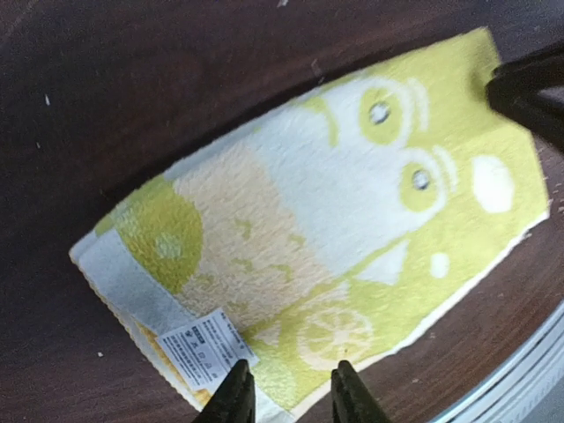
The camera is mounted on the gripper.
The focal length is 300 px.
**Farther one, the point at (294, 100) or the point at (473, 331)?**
Looking at the point at (294, 100) and the point at (473, 331), the one further back is the point at (473, 331).

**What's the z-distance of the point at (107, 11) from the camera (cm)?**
In camera coordinates, the point at (107, 11) has a depth of 9.9 centimeters.

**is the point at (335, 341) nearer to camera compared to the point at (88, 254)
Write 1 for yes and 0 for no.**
0

